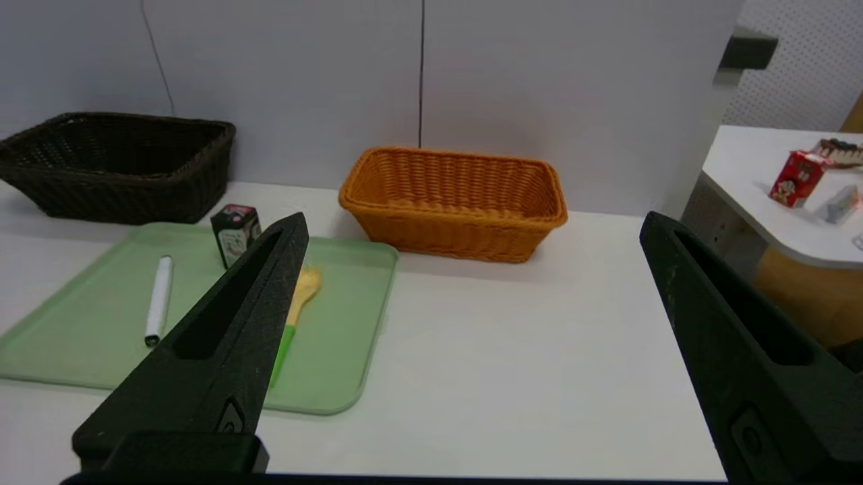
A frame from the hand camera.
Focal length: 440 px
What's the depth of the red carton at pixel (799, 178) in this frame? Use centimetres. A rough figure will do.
~76 centimetres
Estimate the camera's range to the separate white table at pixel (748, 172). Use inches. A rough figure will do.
~34 inches
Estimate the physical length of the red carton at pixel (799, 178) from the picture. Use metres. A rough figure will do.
~0.10 metres
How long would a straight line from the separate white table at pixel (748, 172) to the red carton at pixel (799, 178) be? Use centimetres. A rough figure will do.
~12 centimetres
